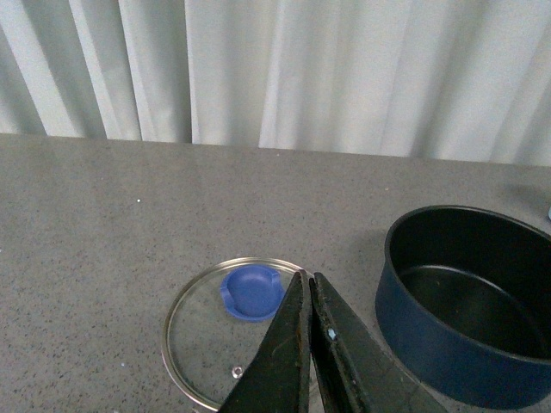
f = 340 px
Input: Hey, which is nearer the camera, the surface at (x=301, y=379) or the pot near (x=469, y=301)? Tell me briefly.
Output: The surface at (x=301, y=379) sits closer.
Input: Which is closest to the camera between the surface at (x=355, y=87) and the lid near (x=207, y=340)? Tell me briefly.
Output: Looks like the lid near (x=207, y=340).
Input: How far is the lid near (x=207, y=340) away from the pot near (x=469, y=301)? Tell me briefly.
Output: I get 270 mm.
